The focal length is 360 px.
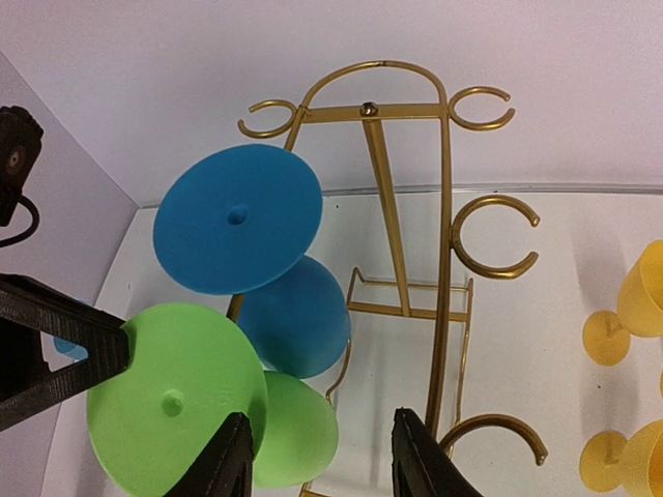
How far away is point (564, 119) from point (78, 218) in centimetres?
87.3

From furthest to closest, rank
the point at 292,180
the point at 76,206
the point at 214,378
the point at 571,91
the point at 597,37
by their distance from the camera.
1. the point at 76,206
2. the point at 571,91
3. the point at 597,37
4. the point at 292,180
5. the point at 214,378

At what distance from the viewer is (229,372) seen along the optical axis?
0.112 meters

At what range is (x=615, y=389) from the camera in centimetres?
31.2

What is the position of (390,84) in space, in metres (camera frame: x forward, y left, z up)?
(0.424, -0.085, 0.213)

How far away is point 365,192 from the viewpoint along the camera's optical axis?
0.589 m

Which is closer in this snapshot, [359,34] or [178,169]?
[359,34]

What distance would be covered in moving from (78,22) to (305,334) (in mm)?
545

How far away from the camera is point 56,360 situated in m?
0.534

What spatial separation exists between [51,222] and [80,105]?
0.748 ft

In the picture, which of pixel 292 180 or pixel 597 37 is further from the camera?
pixel 597 37

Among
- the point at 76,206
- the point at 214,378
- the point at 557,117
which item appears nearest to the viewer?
the point at 214,378

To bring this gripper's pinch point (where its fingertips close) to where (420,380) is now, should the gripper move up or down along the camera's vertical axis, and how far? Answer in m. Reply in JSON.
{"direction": "down", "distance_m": 0.108}

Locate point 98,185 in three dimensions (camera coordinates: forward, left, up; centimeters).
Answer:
(65.7, 48.7, 13.6)

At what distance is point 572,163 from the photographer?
459mm

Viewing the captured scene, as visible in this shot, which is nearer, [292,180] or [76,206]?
[292,180]

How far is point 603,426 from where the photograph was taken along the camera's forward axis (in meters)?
0.296

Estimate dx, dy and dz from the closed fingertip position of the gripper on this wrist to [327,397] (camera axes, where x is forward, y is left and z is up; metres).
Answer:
(0.329, -0.005, -0.134)

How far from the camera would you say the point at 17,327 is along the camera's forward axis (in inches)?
5.05

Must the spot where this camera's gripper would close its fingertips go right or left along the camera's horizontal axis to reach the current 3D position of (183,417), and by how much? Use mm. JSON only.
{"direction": "left", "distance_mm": 47}

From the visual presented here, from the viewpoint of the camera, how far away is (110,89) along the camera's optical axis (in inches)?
18.75

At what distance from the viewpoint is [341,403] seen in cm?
41.6

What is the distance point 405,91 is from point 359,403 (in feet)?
1.316

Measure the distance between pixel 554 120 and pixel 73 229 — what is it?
864 millimetres

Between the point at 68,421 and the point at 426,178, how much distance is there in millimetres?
792

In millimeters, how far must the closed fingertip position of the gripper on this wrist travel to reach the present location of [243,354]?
37

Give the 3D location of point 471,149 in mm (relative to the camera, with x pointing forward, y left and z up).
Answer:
(489, -221, 149)
